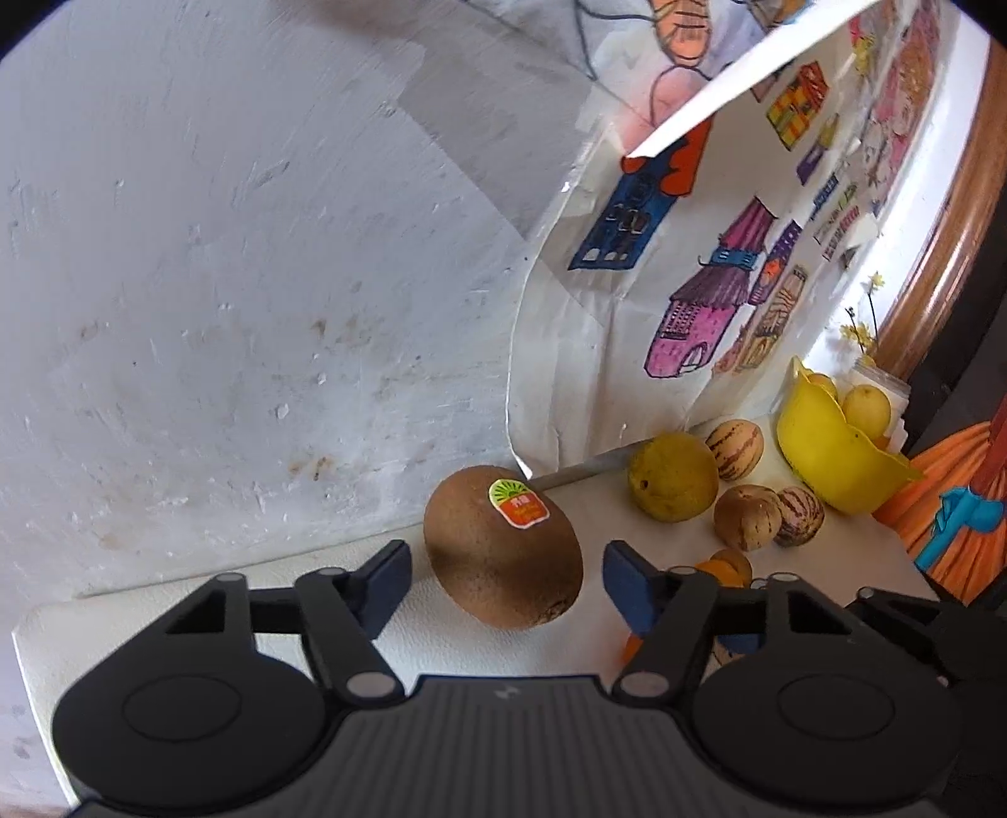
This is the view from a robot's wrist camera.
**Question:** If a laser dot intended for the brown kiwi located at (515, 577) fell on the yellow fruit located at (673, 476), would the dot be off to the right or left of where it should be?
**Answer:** right

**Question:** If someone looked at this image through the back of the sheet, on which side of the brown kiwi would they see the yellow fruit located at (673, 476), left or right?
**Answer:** left

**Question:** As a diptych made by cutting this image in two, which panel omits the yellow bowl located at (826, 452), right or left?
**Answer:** left

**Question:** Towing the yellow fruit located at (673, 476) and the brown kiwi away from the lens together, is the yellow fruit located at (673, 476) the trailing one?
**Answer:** no

